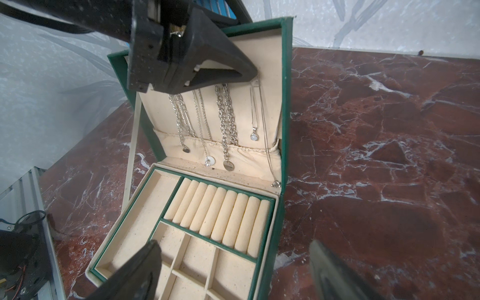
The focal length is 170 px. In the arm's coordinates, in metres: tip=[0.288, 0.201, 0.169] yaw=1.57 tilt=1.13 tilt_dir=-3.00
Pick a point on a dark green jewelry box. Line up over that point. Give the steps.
Dark green jewelry box: at (280, 24)
Where the gripper would land: (265, 265)
Error right in the image ≈ 0.050 m
Error up in the image ≈ 0.132 m
Image right, in the arm's axes = (cos(yaw), sin(yaw)) = (cos(1.57), sin(1.57)) = (0.001, 1.000)
Image up, in the arm's axes = (-sin(yaw), cos(yaw)) = (-1.000, 0.001)
Move = error right · image right + error up · image up = 0.050 · (0.001, 1.000) + 0.132 · (-1.000, 0.001) = (-0.132, 0.050) m
New position = tip + move = (0.288, 0.201) + (-0.132, 0.050) = (0.156, 0.251) m
Length of the move = √((-0.132)² + 0.050²) = 0.141 m
Already lined up (within 0.02 m)? 0.141 ≥ 0.02, so no
